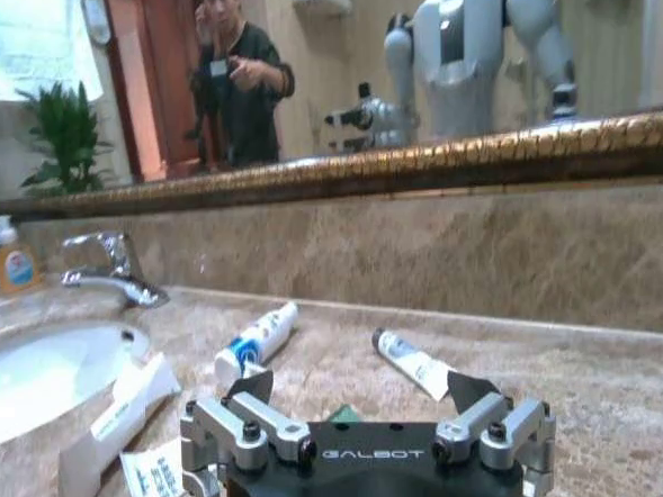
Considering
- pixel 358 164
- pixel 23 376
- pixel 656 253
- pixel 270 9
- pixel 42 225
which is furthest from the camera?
pixel 270 9

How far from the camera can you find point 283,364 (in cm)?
46.5

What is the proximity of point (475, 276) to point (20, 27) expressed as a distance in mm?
1766

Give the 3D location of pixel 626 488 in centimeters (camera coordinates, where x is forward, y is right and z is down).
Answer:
(24.5, 20.7, 12.6)

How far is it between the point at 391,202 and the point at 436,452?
41.1 cm

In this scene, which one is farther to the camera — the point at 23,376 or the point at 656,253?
the point at 23,376

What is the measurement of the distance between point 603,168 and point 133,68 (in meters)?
2.84

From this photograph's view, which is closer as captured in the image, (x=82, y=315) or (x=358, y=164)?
(x=358, y=164)

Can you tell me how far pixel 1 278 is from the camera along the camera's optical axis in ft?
3.32

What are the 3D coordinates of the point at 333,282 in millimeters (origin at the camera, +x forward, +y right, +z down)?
(592, 4, 42)

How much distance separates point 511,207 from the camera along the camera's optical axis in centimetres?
43.5

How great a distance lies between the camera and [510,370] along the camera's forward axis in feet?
1.24

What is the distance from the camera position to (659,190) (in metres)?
0.36

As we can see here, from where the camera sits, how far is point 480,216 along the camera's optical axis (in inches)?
17.97

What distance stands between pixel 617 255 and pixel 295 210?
1.422 feet

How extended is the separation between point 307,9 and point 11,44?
163.0 cm

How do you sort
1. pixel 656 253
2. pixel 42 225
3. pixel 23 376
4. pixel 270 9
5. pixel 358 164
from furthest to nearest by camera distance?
1. pixel 270 9
2. pixel 42 225
3. pixel 23 376
4. pixel 358 164
5. pixel 656 253

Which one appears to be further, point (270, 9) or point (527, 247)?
point (270, 9)

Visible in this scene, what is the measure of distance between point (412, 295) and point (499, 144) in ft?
0.63

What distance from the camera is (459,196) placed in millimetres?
465

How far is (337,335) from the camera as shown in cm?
50.9

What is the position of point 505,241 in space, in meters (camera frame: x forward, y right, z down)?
(0.445, 0.215, -0.007)

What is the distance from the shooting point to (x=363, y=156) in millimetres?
513
